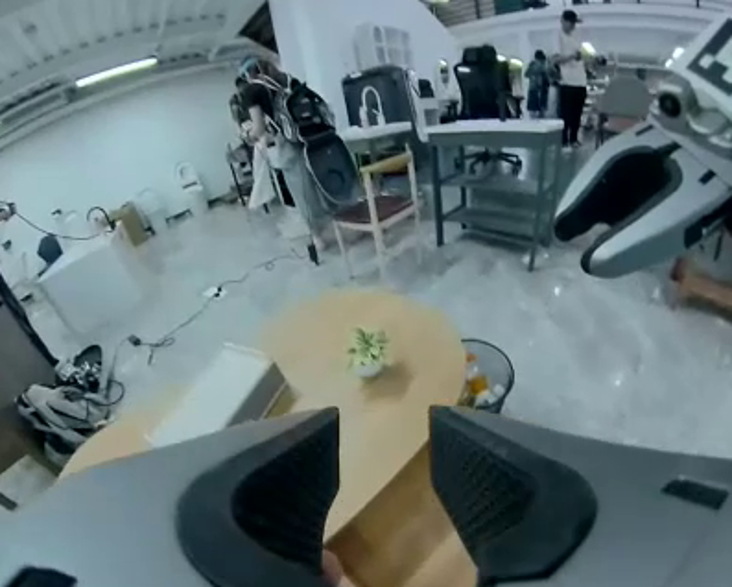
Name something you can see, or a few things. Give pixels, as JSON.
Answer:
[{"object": "drawer", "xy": [402, 567]}]

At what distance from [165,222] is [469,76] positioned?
502.7 centimetres

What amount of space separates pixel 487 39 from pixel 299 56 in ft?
17.766

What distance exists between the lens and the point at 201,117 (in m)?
4.053

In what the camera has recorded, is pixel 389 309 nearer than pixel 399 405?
No

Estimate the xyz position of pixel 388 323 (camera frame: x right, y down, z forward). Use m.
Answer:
(0.052, 0.072, 0.650)

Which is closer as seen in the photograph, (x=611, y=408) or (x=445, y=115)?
(x=611, y=408)

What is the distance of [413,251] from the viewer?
1.887 metres

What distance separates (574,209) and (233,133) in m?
5.910

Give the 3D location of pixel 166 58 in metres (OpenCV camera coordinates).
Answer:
(-3.342, -3.788, 3.125)

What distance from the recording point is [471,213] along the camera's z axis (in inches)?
71.52

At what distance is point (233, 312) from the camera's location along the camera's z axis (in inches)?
65.12

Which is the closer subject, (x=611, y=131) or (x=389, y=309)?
(x=389, y=309)

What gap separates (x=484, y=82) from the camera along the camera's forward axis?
2.047 meters

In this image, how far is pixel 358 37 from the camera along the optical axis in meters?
2.904

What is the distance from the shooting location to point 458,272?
159.0 cm

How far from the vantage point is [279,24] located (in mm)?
2278

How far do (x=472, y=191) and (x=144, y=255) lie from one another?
3985 millimetres
